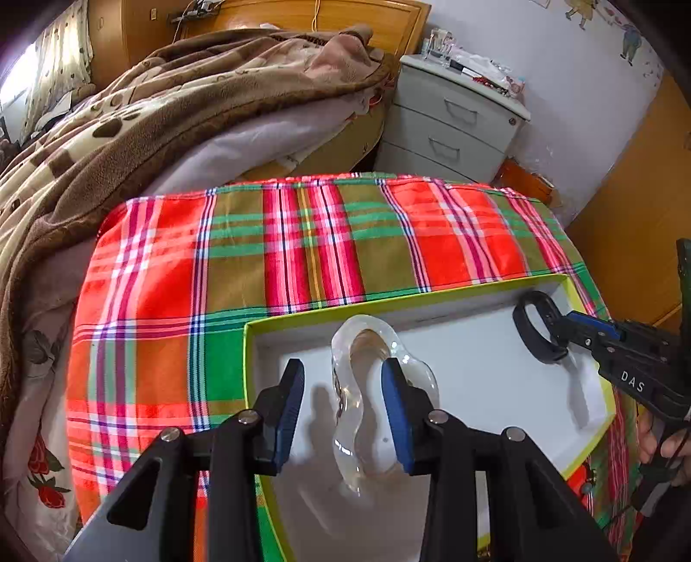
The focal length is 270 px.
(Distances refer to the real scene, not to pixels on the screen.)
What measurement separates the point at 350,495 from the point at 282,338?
9.7cm

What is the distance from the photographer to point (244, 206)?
0.662 feet

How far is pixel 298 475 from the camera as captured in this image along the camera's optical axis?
4.68 inches

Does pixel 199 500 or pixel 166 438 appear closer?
pixel 166 438

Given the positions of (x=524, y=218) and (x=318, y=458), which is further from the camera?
(x=524, y=218)

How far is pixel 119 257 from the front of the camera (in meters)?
0.162

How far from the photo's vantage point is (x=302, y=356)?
153mm

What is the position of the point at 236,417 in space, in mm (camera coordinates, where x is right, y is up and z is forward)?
(-34, -39, 75)

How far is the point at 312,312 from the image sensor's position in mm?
134

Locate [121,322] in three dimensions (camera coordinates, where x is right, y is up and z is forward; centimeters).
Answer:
(-15.2, -1.7, 13.6)

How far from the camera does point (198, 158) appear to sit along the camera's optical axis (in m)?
0.293

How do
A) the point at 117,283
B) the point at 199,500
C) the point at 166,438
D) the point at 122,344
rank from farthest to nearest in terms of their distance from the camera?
1. the point at 117,283
2. the point at 122,344
3. the point at 199,500
4. the point at 166,438

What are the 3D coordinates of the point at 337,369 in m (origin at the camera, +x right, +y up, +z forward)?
(-0.002, -0.033, 0.119)

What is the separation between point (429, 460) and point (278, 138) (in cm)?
45.8

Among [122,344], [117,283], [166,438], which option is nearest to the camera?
[166,438]

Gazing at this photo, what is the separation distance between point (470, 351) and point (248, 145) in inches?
15.59

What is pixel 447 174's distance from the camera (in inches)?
29.85

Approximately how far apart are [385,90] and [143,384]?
35.73 inches

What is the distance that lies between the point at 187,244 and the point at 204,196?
57 mm

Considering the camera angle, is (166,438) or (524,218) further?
(524,218)

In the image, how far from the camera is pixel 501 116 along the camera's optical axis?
0.522 metres

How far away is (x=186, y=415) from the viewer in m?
0.124

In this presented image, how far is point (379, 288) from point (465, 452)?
136 mm
